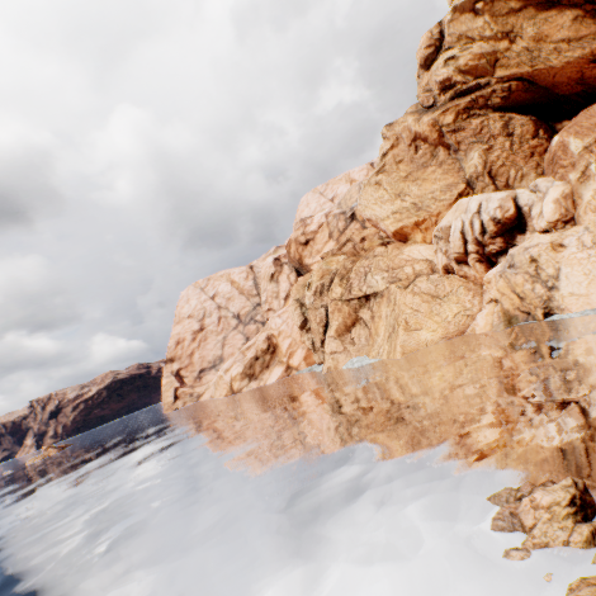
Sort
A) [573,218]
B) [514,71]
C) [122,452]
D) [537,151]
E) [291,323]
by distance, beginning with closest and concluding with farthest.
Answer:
[573,218] < [514,71] < [537,151] < [122,452] < [291,323]

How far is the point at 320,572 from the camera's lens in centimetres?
1082

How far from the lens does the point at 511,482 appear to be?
11340 mm

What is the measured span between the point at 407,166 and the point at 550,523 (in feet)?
168

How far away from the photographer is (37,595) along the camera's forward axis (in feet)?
56.4

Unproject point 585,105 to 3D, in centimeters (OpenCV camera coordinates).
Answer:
(2897, -1926, 3936)

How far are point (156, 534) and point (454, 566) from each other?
1472cm

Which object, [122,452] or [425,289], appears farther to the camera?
[122,452]

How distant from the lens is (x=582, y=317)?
27911 mm

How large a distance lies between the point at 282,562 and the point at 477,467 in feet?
23.0

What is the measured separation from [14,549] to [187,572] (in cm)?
1882

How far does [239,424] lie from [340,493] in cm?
2545

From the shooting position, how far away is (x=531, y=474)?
11291 mm

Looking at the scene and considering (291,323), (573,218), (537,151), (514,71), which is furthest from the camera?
(291,323)

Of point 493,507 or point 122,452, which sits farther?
point 122,452

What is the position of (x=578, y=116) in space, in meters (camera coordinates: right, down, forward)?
(27.40, -17.64, 38.07)

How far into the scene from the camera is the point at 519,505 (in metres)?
9.34

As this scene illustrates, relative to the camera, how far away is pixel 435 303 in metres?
45.0

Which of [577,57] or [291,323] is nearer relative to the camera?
[577,57]

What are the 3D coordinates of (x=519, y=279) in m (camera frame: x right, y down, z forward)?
(19.32, -1.55, 33.90)

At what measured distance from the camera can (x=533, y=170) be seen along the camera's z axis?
42399mm

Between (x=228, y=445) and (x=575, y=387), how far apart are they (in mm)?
23971

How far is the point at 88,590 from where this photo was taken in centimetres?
1574
